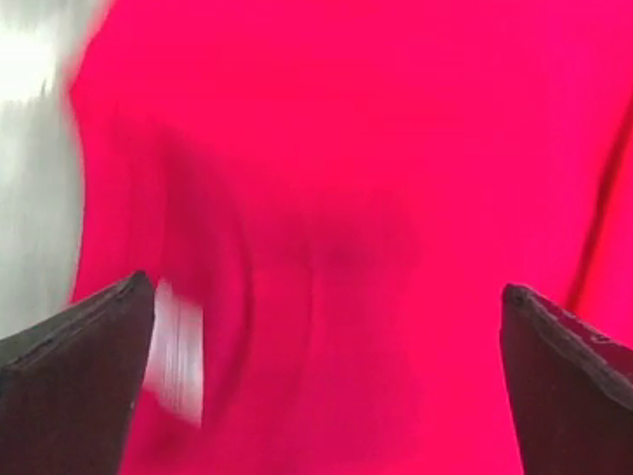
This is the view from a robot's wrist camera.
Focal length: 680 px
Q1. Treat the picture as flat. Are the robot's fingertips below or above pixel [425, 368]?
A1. In the picture, the robot's fingertips are above pixel [425, 368].

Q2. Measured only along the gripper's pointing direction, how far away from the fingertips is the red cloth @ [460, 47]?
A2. 14.2 centimetres more.

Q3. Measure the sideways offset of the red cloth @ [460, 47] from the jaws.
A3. About 4.7 centimetres right, I think.

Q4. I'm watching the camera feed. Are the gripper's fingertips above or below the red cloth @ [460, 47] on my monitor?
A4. The gripper's fingertips appear below the red cloth @ [460, 47] in the image.

